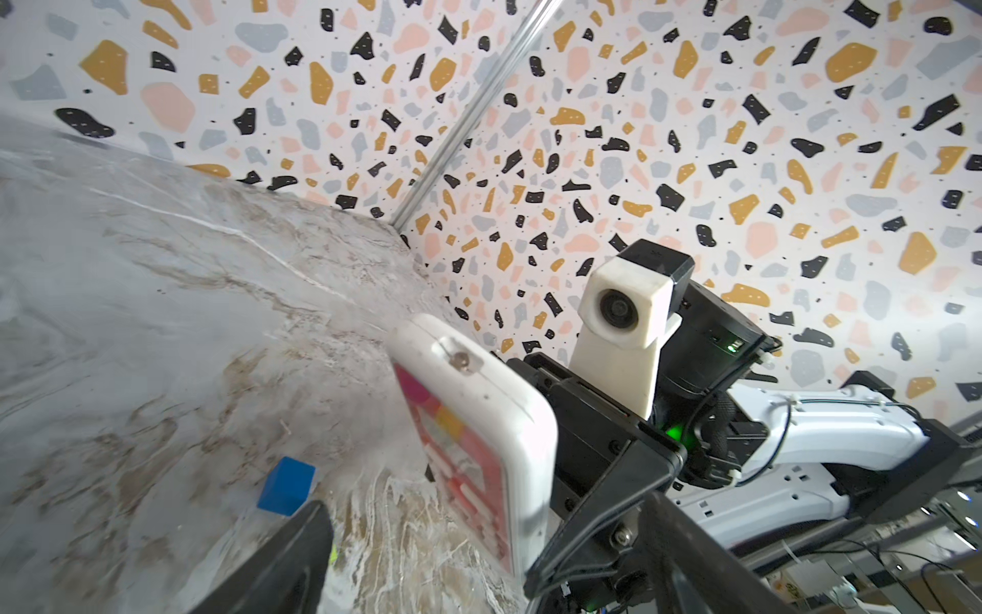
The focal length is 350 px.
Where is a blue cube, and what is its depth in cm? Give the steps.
Location: (284, 495)
Opposite edges: (266, 479), (308, 495)
Size in pixels = √((308 − 266)² + (495 − 479)²) = 45 px
Actual size ≈ 3.6 cm
Distance from the camera = focal length × actual size ÷ size in pixels = 350 × 3.6 ÷ 45 = 28.0 cm
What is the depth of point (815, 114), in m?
0.604
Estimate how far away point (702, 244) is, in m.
0.677
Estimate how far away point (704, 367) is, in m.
0.223
